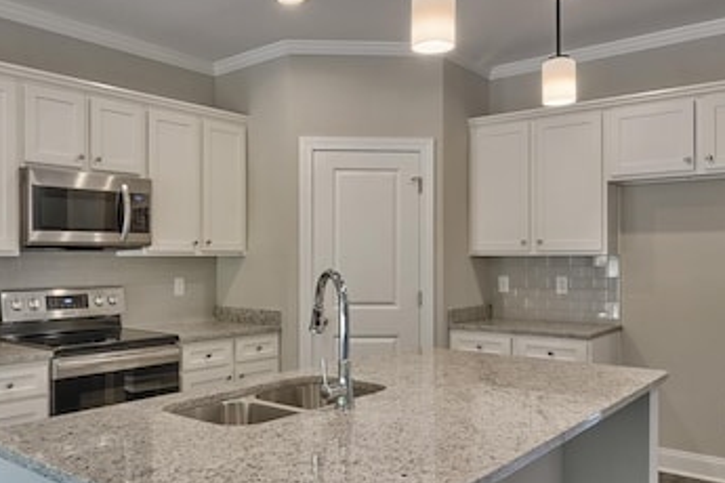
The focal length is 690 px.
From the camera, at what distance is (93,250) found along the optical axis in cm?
392

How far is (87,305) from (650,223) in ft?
11.4

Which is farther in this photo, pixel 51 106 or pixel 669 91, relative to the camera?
pixel 669 91

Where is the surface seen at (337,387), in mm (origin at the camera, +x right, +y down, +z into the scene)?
(-81, 445, 2100)

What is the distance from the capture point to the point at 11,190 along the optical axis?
10.6ft

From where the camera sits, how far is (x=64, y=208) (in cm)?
343

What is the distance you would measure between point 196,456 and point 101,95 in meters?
2.71

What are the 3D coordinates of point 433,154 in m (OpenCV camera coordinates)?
(0.45, -0.57, 4.48)

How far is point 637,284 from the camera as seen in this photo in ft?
14.8

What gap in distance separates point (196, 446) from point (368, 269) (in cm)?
286

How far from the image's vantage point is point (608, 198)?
4.32 metres

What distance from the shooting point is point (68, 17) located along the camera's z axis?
3.78 m

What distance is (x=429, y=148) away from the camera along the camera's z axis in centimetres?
447

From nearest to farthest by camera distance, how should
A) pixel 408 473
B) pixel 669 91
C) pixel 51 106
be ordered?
pixel 408 473
pixel 51 106
pixel 669 91

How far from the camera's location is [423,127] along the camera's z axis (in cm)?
449

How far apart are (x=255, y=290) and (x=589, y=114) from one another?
2389 millimetres

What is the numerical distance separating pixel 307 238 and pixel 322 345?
68cm

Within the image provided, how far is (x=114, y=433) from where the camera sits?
1698 millimetres

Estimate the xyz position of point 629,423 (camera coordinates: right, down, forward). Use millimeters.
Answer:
(986, 676, 2647)

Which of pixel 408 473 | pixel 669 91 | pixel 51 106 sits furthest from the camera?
pixel 669 91

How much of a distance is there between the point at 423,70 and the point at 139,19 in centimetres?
179

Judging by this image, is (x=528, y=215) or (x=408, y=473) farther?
(x=528, y=215)

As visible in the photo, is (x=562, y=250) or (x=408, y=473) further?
(x=562, y=250)
